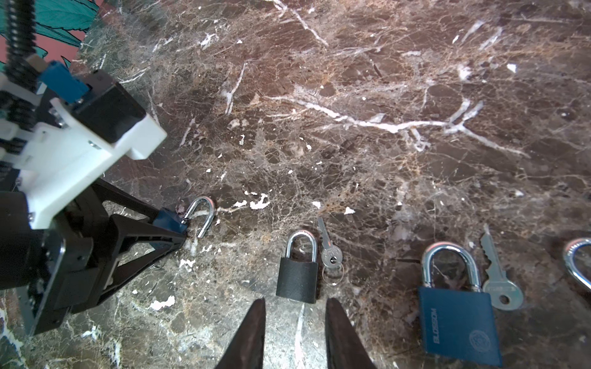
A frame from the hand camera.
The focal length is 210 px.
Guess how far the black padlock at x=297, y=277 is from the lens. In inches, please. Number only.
6.3
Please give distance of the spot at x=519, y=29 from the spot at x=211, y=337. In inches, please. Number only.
13.9
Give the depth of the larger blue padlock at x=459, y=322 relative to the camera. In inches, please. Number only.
4.8
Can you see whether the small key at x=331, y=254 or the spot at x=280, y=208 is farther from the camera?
spot at x=280, y=208
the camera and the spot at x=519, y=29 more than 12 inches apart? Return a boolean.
false
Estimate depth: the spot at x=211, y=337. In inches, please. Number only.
7.2
